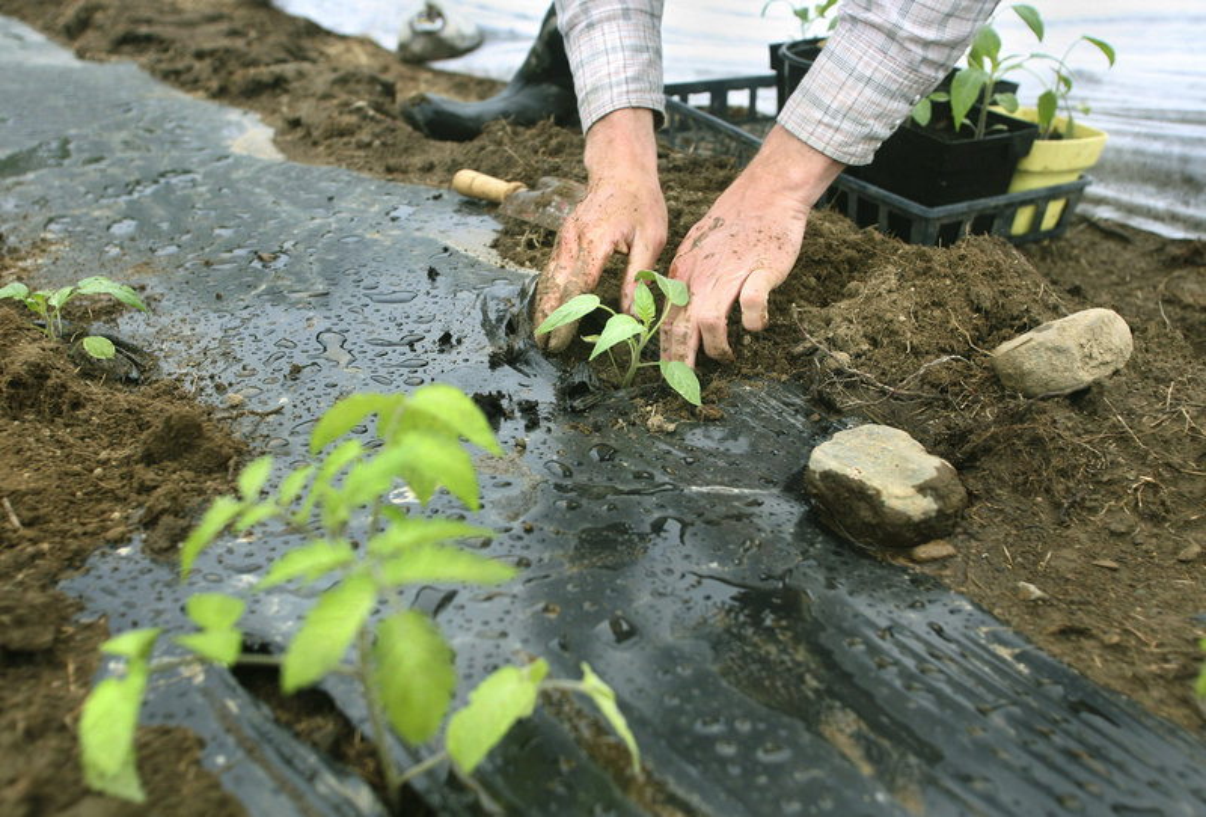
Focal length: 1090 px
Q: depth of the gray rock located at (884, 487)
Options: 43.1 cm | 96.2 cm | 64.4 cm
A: 64.4 cm
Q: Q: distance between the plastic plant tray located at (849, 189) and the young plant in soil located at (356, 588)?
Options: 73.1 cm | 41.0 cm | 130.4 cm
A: 73.1 cm
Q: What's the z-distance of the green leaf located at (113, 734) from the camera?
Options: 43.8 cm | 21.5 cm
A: 43.8 cm
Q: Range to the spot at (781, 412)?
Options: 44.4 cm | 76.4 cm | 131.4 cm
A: 76.4 cm
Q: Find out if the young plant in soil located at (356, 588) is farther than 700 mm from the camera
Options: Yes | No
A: No
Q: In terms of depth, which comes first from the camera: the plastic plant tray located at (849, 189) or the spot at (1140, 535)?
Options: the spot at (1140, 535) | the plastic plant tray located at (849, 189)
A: the spot at (1140, 535)
